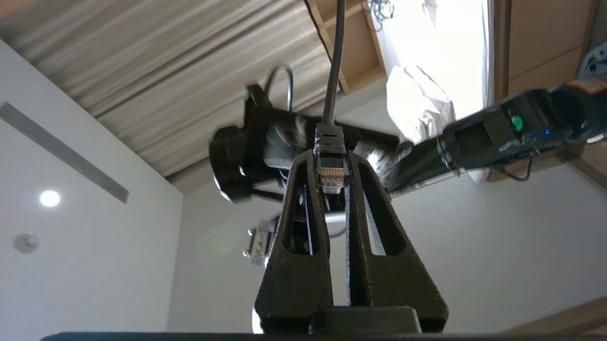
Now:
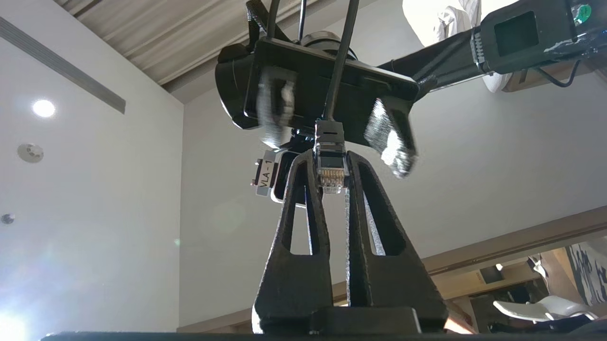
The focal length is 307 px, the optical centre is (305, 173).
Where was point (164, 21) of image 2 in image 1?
[174, 121]
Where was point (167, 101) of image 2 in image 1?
[169, 191]
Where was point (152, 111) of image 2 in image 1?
[153, 201]
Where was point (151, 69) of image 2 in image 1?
[157, 162]
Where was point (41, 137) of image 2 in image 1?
[40, 227]
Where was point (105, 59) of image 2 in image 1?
[115, 153]
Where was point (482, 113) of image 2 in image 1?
[471, 201]
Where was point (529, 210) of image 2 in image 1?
[535, 300]
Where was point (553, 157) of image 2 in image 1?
[547, 243]
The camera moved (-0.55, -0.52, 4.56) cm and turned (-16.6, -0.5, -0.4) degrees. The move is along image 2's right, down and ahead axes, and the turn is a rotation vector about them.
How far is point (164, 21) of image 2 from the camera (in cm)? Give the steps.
Same point in image 1: (174, 121)
Lens distortion: small
Corrected for the turn = (174, 121) rotated by (16.6, 0.5, 0.4) degrees = (165, 21)
Disparity in x = 165 - 164 = 1 px, too small to triangulate
Estimated depth ≈ 237.1 cm
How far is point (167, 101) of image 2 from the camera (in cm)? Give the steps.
Same point in image 1: (169, 191)
Lens distortion: small
Corrected for the turn = (169, 191) rotated by (16.6, 0.5, 0.4) degrees = (169, 100)
Disparity in x = 169 - 167 = 2 px, too small to triangulate
Estimated depth ≈ 280.9 cm
